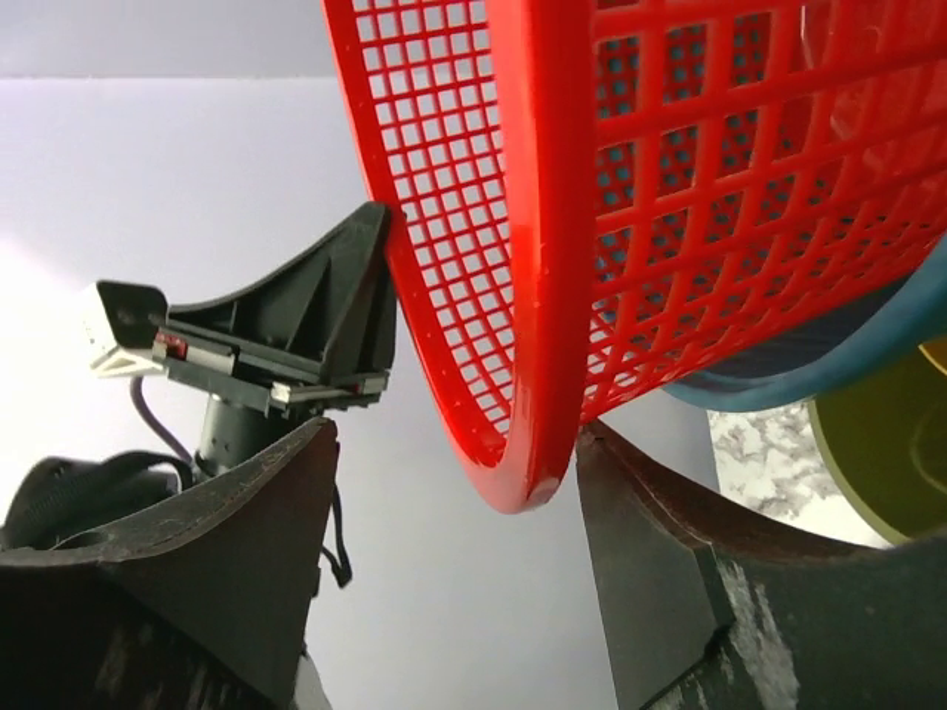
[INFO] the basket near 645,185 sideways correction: right 1.4 inches
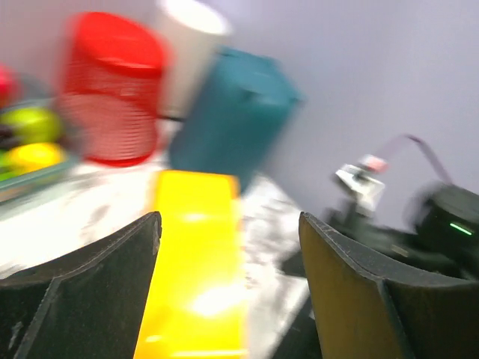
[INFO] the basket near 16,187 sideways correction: left 12.7 inches
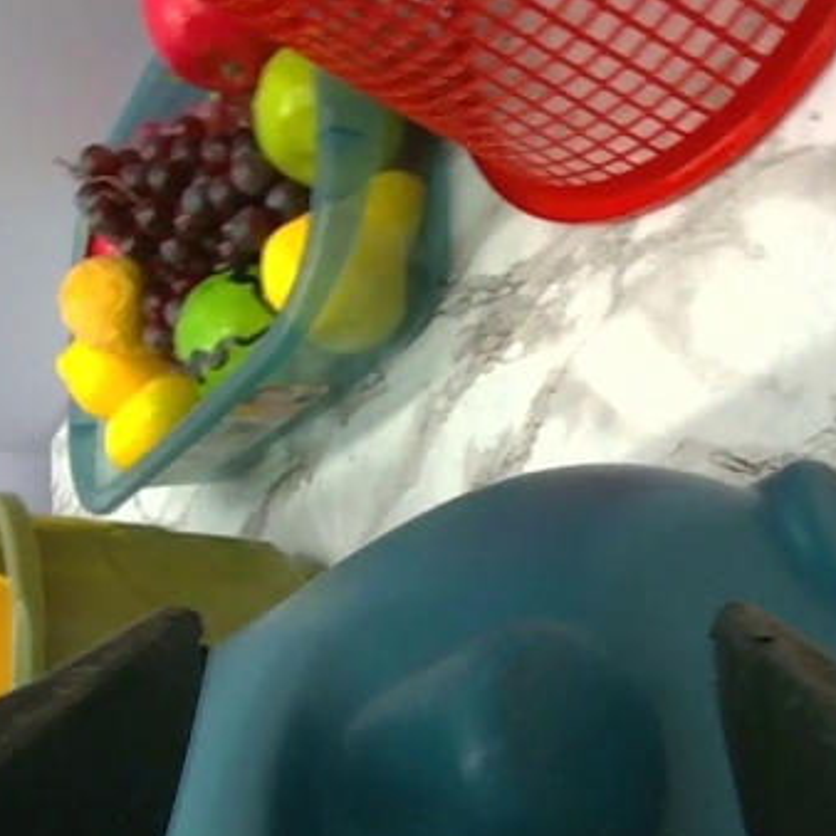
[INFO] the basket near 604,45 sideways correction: right 1.6 inches
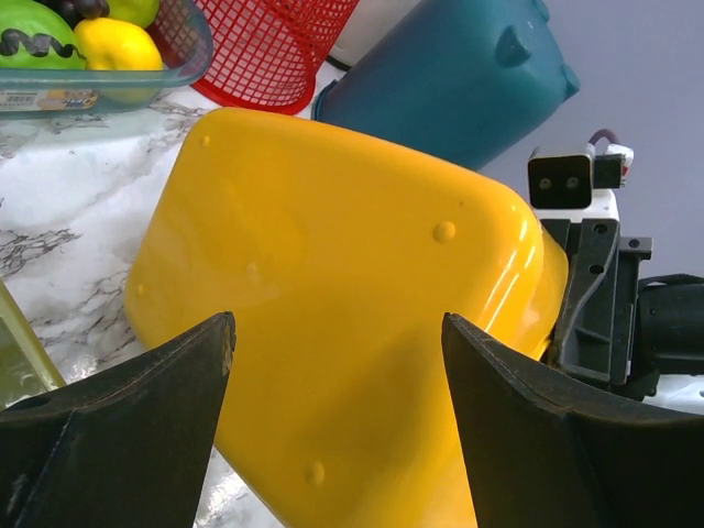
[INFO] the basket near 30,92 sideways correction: left 9.5 inches
